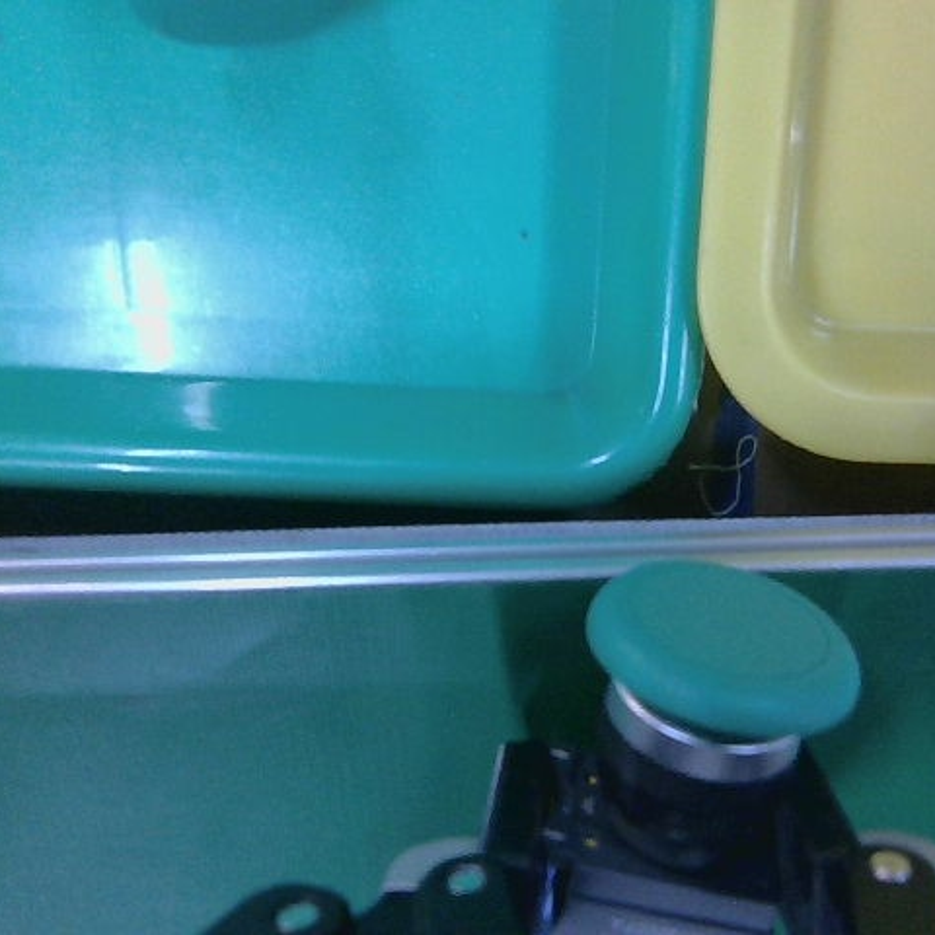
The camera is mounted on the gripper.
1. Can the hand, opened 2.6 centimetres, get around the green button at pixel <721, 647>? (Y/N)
N
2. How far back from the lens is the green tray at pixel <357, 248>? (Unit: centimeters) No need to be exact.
20
